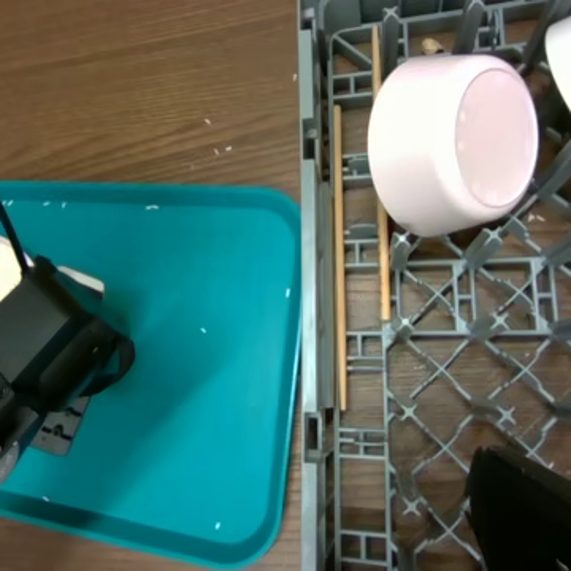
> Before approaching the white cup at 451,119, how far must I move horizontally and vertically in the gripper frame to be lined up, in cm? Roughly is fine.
Right 12 centimeters / up 4 centimeters.
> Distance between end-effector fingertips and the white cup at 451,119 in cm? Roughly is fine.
26 centimeters.
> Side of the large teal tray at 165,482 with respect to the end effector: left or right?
Left.
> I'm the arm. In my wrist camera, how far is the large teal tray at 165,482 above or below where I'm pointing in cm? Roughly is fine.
Down 25 centimeters.
